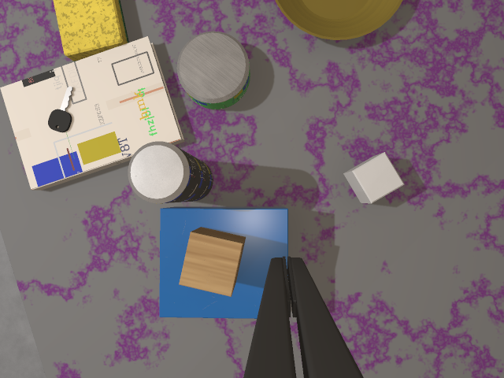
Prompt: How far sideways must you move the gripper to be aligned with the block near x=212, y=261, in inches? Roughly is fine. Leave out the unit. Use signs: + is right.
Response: -2

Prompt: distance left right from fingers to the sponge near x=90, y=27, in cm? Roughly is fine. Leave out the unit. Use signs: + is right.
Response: -22

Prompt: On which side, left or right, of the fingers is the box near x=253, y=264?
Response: left

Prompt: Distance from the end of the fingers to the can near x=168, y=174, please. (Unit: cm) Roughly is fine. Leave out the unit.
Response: 15

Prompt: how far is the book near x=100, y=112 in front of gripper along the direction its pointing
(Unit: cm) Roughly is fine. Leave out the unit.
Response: 27

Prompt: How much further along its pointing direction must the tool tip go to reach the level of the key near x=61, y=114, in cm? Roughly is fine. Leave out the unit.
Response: 27

